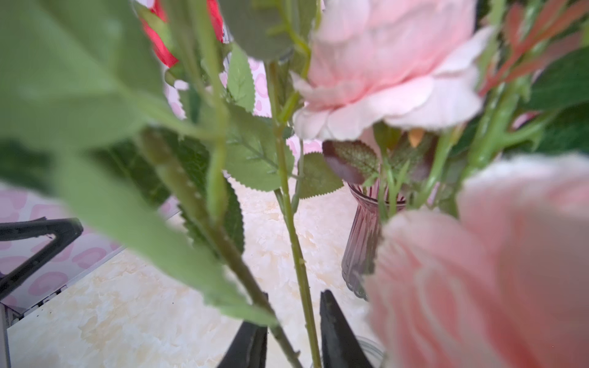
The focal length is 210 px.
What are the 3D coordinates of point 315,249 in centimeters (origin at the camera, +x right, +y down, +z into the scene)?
(5.0, 13.2, 45.1)

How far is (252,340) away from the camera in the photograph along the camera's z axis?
66 mm

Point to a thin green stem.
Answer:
(299, 264)

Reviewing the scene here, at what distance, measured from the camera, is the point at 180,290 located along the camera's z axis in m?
0.413

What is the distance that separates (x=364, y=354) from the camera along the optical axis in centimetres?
6.1

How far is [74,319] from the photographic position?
0.390m

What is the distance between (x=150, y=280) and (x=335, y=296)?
0.386 metres

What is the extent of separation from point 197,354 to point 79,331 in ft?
0.786

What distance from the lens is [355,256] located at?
0.337 m

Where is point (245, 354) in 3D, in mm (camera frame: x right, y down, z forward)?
(-14, 47, 61)

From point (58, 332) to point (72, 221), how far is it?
38.6 cm

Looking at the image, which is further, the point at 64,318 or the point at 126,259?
the point at 126,259

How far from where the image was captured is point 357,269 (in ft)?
1.133

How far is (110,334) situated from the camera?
0.363 meters

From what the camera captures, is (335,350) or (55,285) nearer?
(335,350)

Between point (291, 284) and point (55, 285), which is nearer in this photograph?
point (291, 284)

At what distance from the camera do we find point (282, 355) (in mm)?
310
